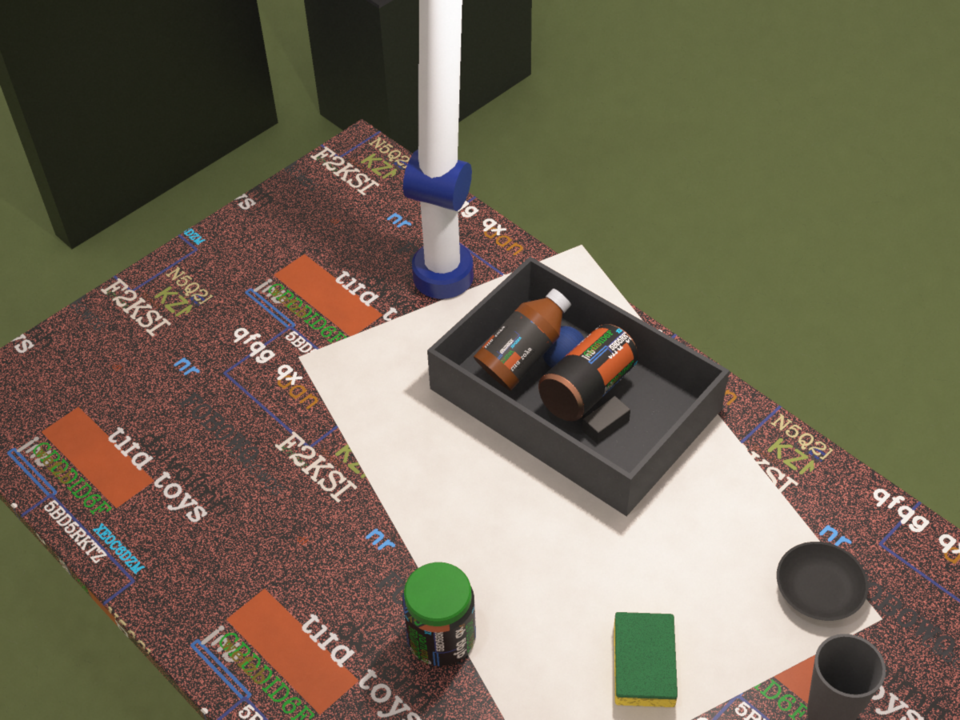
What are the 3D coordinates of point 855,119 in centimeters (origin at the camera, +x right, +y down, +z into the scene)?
(90.2, -57.7, 324.5)

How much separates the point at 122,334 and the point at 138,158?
135.5 centimetres

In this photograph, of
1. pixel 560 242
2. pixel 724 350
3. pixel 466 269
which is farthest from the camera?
pixel 560 242

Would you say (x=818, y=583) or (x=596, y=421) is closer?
(x=818, y=583)

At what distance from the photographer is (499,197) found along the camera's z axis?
3.10 meters

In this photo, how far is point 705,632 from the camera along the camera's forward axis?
1.46 m

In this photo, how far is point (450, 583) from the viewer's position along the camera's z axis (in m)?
1.39

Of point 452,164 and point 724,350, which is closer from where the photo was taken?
point 452,164

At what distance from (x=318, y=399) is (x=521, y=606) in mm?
382

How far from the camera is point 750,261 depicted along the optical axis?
2954mm

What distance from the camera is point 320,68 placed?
315.7 centimetres

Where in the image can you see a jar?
(439, 614)

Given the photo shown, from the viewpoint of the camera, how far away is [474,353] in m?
1.71

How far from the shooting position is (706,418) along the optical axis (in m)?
1.62

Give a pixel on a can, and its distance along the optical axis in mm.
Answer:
(588, 372), 1580 mm

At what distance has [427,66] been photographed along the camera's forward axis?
5.037ft

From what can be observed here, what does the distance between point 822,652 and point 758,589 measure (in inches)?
6.39

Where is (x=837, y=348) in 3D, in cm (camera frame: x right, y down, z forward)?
(73.8, -2.4, 279.2)

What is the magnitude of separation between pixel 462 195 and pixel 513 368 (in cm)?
22.9
